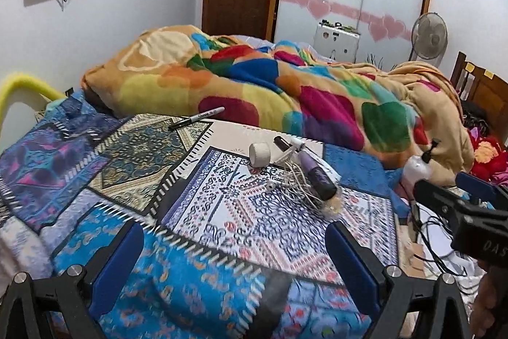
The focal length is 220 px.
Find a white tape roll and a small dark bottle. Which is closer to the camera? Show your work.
White tape roll: pixel (260, 153), depth ≈ 33.0 cm
Small dark bottle: pixel (283, 143), depth ≈ 39.0 cm
Comparison: 33.0 < 39.0
Closer: white tape roll
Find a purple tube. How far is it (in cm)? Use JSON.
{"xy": [319, 175], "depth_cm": 28.5}
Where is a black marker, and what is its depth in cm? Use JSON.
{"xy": [196, 118], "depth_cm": 44.6}
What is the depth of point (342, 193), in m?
0.317
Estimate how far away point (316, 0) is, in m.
1.525
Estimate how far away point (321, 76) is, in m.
0.506
